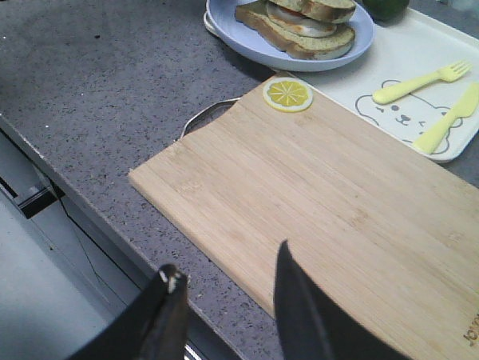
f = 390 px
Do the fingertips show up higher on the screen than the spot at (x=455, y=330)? Yes.
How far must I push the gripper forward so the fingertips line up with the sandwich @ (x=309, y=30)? About 16.9in.
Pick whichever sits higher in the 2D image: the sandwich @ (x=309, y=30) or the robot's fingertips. The sandwich @ (x=309, y=30).
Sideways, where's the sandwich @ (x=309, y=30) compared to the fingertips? Right by 4.1in.
